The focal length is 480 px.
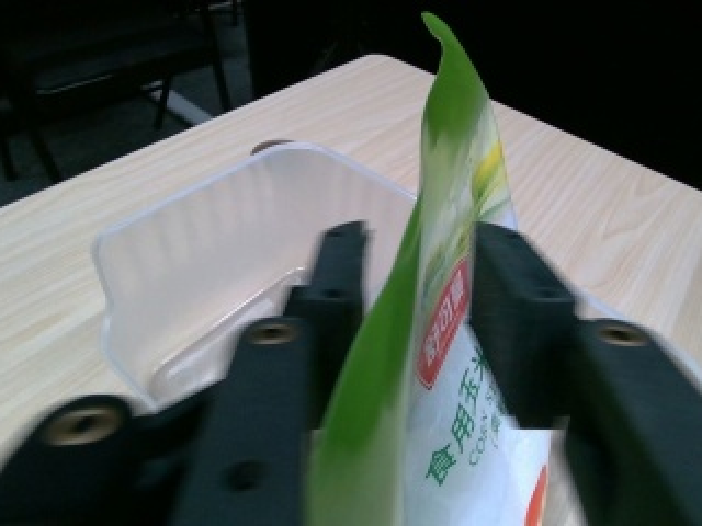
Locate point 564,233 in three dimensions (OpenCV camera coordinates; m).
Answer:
(0.174, -0.024, 0.375)

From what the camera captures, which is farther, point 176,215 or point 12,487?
point 176,215

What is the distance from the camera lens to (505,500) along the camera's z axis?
0.145 meters

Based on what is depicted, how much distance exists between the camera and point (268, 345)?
0.073 m

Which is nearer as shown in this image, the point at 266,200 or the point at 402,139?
the point at 266,200

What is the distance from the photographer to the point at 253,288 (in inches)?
11.71

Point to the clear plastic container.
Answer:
(207, 233)

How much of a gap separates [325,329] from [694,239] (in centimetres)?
42.3

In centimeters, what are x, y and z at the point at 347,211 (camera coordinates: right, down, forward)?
(-0.1, -2.9, 27.2)

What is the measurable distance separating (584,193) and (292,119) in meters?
0.281

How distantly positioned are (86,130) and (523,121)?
1479 millimetres

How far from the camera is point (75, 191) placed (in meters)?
0.364

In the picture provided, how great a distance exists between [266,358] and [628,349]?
53 mm

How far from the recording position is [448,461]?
0.126m

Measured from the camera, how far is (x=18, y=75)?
908 mm

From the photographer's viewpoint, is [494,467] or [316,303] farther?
[494,467]

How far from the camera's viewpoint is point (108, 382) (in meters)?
0.258

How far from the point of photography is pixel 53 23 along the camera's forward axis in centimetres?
102.7
